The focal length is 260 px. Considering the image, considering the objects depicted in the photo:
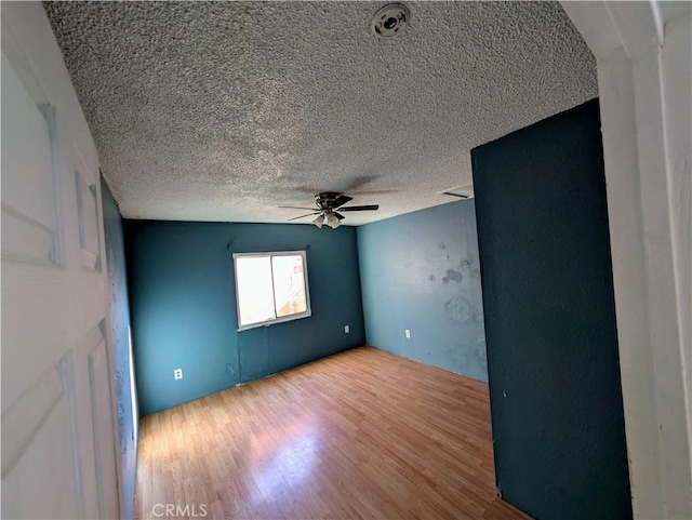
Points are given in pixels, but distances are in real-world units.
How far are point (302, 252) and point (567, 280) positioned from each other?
3.35m

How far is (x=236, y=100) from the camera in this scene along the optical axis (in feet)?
3.30

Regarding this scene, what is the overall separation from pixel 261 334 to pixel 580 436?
3339mm

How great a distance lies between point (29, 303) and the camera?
33 centimetres

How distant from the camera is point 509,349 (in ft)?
5.05

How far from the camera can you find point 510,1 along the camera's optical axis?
704 millimetres

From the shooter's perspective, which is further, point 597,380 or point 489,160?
point 489,160

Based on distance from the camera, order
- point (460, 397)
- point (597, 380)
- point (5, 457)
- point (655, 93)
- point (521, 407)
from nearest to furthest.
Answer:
point (5, 457), point (655, 93), point (597, 380), point (521, 407), point (460, 397)

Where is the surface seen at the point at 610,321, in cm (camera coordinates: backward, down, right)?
(-118, 28, 120)

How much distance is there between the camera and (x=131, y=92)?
926 mm

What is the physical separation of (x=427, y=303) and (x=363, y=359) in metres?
1.33

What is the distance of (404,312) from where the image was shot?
399 centimetres

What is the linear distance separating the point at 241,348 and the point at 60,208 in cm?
340

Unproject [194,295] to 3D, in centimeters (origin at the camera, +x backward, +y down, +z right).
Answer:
(-321, 44, -187)

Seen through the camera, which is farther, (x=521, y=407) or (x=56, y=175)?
(x=521, y=407)

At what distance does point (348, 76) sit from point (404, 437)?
256cm

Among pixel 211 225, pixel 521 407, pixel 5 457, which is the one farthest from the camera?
pixel 211 225

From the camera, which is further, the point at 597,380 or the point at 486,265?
the point at 486,265

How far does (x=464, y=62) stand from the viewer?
0.90m

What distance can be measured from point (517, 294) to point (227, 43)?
172 centimetres

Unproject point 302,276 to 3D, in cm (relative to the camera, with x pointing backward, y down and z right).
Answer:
(-412, 26, -69)

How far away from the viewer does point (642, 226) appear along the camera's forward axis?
0.41 m

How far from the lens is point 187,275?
3.19 metres
